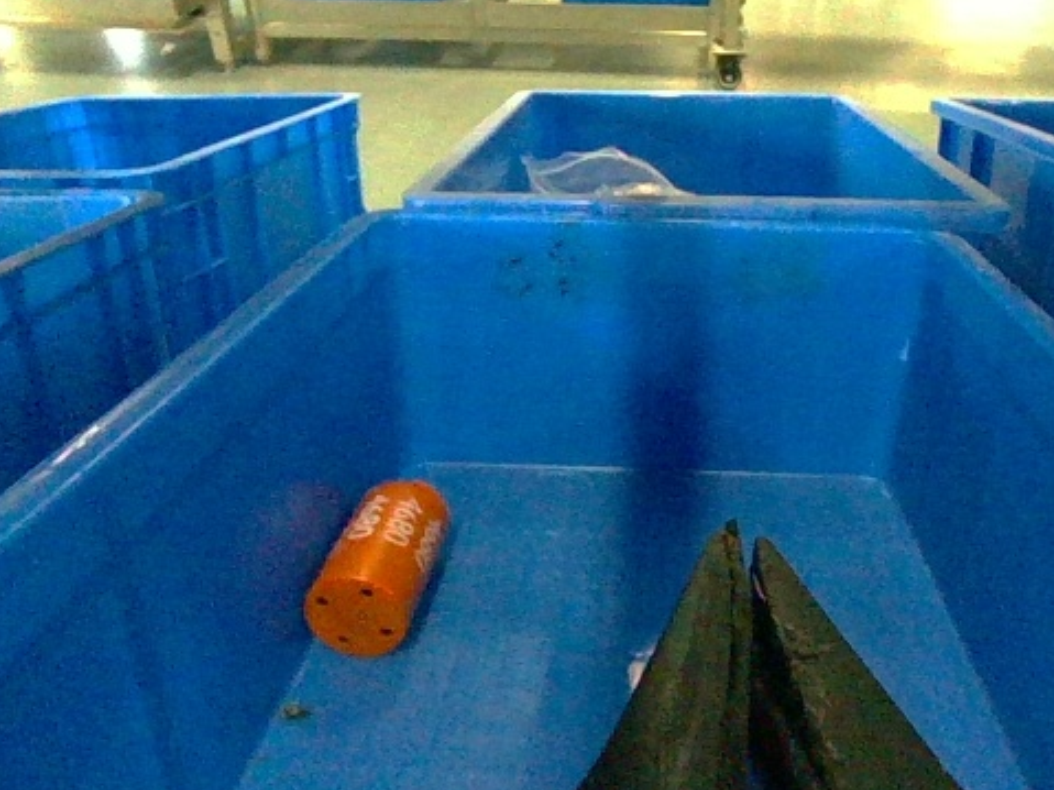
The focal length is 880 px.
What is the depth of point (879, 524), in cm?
48.7
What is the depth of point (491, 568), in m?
0.45
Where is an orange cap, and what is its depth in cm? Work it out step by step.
Location: (377, 562)
Edges: (339, 653), (423, 483)
Apparent span = sqrt((423 - 339)^2 + (653 - 483)^2) = 190 px
True span ≈ 8.7 cm
Distance = focal length * true span / apparent span = 880 * 8.7 / 190 = 40.3 cm
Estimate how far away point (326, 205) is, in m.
0.85
